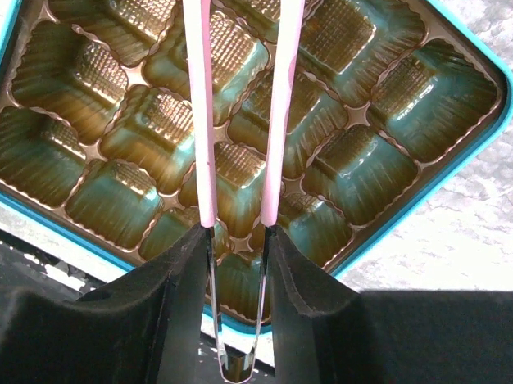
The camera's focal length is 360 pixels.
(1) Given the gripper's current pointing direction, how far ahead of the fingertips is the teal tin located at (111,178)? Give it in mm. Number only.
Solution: 59
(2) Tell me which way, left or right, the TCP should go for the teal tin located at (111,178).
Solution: left
